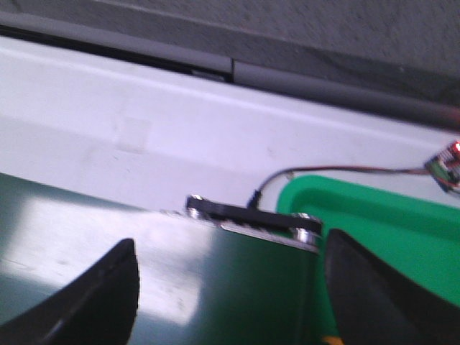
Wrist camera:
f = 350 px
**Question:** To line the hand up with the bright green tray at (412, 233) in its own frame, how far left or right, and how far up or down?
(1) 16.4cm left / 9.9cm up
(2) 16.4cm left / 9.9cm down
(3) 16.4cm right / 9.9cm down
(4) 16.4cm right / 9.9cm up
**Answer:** (3) 16.4cm right / 9.9cm down

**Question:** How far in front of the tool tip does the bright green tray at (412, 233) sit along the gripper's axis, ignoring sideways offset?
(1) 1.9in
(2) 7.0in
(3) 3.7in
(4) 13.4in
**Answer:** (2) 7.0in

